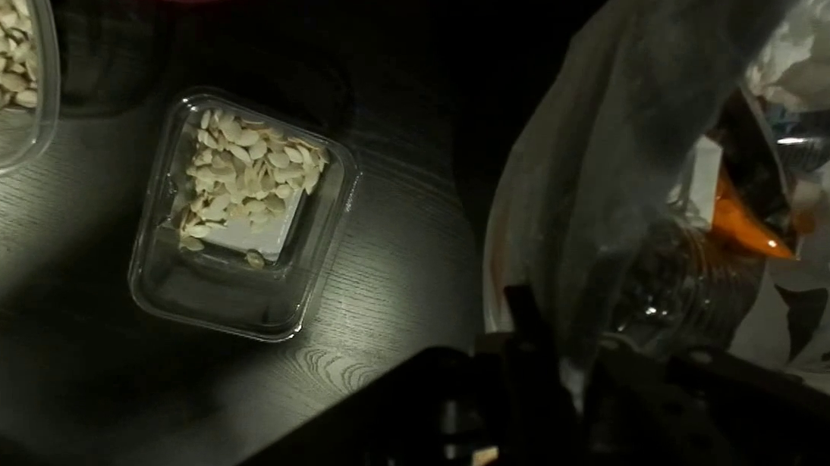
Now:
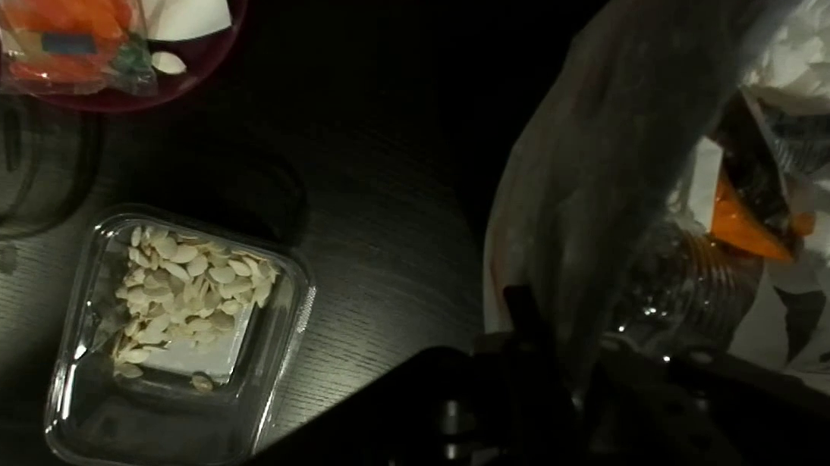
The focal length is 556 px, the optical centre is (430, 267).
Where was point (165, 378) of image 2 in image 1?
[222, 253]
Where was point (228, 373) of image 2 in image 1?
[277, 253]
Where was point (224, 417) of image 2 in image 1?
[274, 292]
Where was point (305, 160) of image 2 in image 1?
[353, 58]
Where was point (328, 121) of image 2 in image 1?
[375, 22]
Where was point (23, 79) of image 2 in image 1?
out of view
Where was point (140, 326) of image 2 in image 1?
[204, 204]
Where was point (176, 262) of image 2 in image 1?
[240, 145]
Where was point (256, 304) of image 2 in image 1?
[304, 190]
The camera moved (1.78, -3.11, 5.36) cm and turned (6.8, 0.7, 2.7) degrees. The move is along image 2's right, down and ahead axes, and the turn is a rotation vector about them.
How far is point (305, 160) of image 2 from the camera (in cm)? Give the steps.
In image 1: (353, 58)
Lens distortion: small
Corrected for the turn = (353, 58) rotated by (-6.8, -0.7, -2.7) degrees = (341, 134)
Shift in x = 341 − 305 = 36 px
Pixels from centre = 341 − 430 = -89 px
Depth = (focal length × move right − pixels from centre × move ahead) ÷ shift = (556 × 1.78 − (-89) × 5.36) ÷ 36 = (989.68 − (-477.04)) ÷ 36 = 1466.72 ÷ 36 = 40.7 cm
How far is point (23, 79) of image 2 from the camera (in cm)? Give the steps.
In image 1: out of view, so can't triangulate
Estimated depth ≈ 32.8 cm
